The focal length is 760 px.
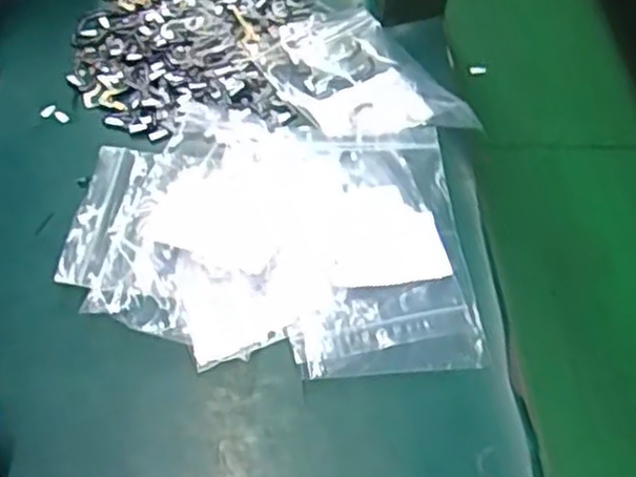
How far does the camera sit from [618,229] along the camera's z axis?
473 millimetres

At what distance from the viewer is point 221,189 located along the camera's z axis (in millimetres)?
427

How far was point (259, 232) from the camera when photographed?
40.7cm

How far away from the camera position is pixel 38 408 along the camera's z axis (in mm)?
366

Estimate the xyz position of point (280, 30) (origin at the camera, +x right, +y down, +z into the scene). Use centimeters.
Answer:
(-2.6, -14.1, 51.3)

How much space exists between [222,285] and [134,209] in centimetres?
6.8

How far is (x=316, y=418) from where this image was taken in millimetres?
367

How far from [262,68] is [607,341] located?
0.270 meters

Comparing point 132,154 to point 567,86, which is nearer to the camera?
point 132,154

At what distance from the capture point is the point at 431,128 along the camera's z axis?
45.9 cm

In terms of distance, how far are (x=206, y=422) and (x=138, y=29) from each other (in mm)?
283

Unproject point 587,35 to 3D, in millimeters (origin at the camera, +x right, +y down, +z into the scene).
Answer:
(192, -145, 539)

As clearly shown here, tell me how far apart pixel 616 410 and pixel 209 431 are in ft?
0.680

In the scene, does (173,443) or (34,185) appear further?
(34,185)

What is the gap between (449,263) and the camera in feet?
1.366

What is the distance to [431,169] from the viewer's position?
442mm

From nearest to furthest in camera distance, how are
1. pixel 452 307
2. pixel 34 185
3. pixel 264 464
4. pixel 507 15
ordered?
pixel 264 464, pixel 452 307, pixel 34 185, pixel 507 15

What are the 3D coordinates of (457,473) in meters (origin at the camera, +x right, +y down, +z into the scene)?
(0.066, 0.110, 0.355)

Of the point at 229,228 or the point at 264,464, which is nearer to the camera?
the point at 264,464

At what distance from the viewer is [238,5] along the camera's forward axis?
1.761 ft

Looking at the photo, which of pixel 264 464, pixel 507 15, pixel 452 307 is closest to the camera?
pixel 264 464

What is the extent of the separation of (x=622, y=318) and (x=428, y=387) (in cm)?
13.5

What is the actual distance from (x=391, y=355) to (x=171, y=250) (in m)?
0.128
